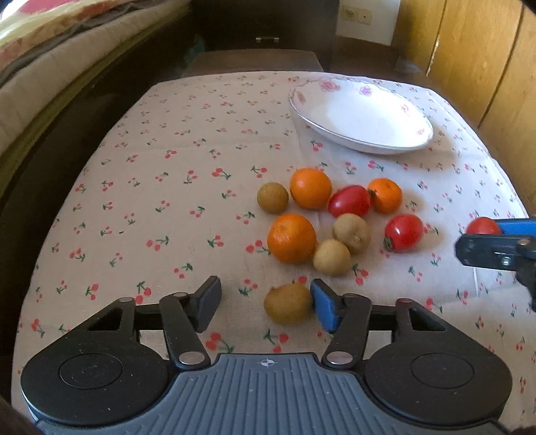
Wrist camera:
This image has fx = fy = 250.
1. Reading this image like a line of Arabic text, which would you reach first, the kiwi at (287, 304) or the mandarin at (386, 194)?
the mandarin
2. If someone at the camera is told to take the rightmost of the two, which do they pick, the kiwi or the mandarin at (386, 194)?
the mandarin
3. If the tomato at (404, 230) is the target, which direction of camera turn would correct the aim, left or right?
right
4. Which has less clearance from the photo's top edge, the mandarin at (386, 194) or the kiwi?
the mandarin
